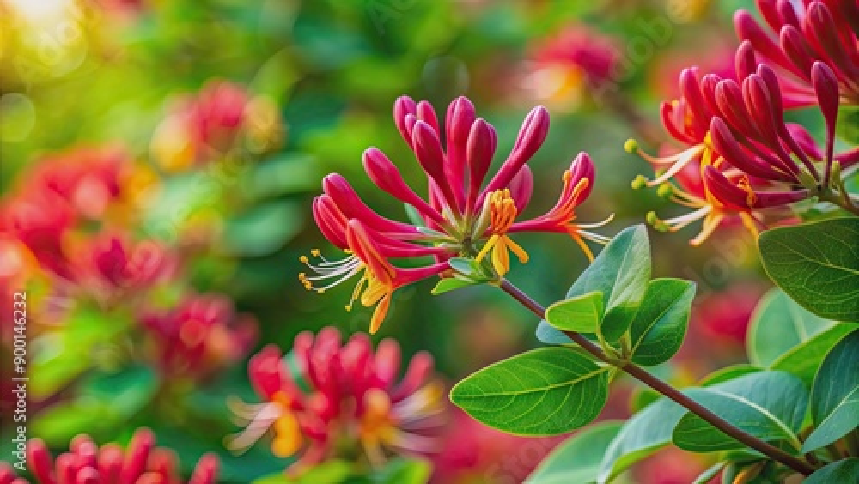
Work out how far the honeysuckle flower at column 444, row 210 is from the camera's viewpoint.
Its depth is about 17.3 in.
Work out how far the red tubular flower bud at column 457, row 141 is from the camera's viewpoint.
Its depth is about 17.2 in.
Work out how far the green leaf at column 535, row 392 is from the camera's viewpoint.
Its depth is about 16.9 in.
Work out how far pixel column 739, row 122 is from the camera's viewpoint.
Its depth is about 16.7 in.
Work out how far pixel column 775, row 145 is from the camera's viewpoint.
Its depth is about 16.7 in.
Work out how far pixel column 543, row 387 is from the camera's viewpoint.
Its depth is about 16.9 in.
